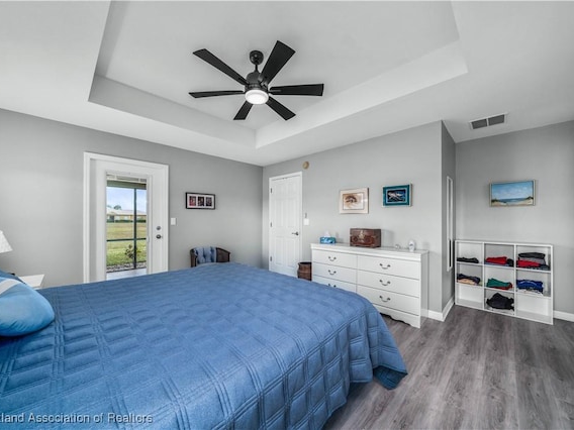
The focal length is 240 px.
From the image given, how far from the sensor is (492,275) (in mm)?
3380

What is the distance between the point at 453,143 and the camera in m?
3.63

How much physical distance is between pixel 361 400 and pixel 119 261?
419 centimetres

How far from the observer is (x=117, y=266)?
13.7 feet

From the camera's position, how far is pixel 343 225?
3.98 m

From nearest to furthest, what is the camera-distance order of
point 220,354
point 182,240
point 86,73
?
point 220,354
point 86,73
point 182,240

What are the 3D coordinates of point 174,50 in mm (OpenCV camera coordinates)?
(-997, -1456, 2197)

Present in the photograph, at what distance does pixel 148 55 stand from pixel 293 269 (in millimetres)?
3795

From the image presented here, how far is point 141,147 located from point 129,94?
3.48 feet

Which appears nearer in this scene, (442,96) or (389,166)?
(442,96)

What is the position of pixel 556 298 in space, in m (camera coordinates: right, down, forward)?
(3.32, 1.03, 2.94)

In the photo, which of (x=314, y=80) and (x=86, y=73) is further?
(x=314, y=80)

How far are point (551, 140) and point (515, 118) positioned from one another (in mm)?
645

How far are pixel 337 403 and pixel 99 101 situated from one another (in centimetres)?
339

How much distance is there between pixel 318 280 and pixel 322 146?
84.8 inches

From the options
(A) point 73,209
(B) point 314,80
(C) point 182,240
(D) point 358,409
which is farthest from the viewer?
(C) point 182,240

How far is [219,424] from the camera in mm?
802

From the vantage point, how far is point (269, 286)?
2.01m

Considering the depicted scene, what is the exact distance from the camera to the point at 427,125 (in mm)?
3025

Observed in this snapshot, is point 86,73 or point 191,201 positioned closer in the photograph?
point 86,73

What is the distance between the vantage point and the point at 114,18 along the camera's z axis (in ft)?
6.11

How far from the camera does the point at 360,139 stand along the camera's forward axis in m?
3.69

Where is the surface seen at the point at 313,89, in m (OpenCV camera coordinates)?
(0.24, -1.10, 2.14)
